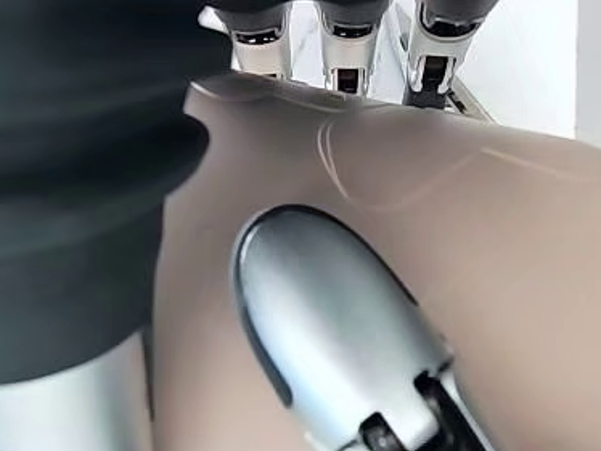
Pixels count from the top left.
Prompt: How far does the point at (x=254, y=421) lie from the point of view of this shot?
Response: about 9.3 centimeters

Prompt: What distance is the point at (x=457, y=191) from the camera at?
Response: about 9.3 centimeters

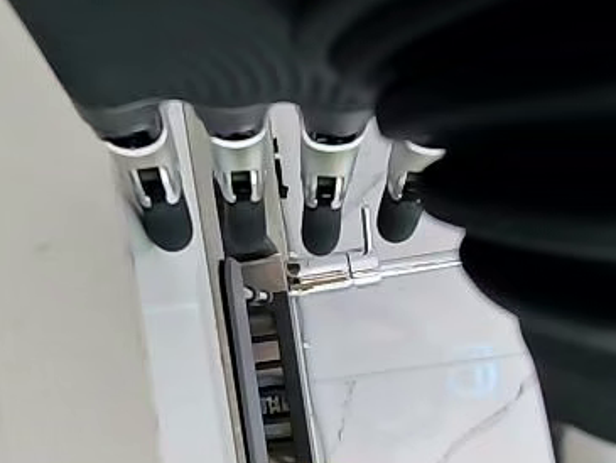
Prompt: How far does the point at (x=34, y=107) lie from the point of view of this shot?
Response: about 16.0 centimeters

Prompt: What distance is the point at (x=149, y=306) from the camera at?
Response: about 14.9 centimeters

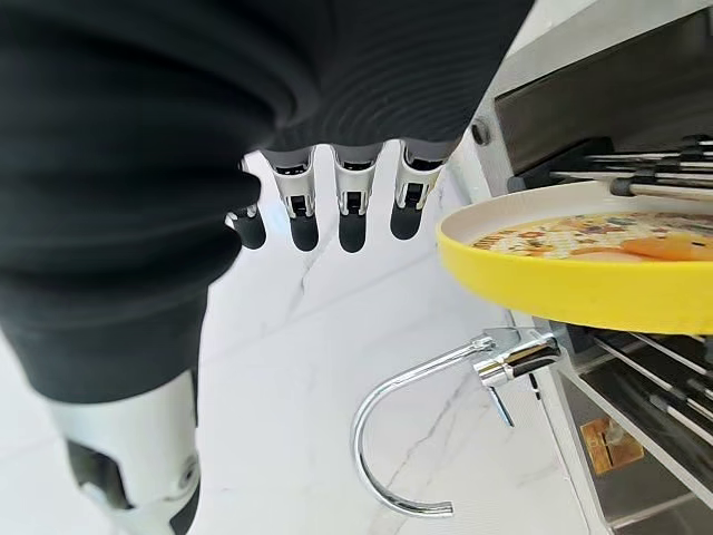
Prompt: How far does the point at (x=626, y=180) lie from the point of view of this shot?
Response: about 23.0 centimeters

Prompt: What distance is the point at (x=422, y=445) from the camera at?
Response: about 64.8 centimeters

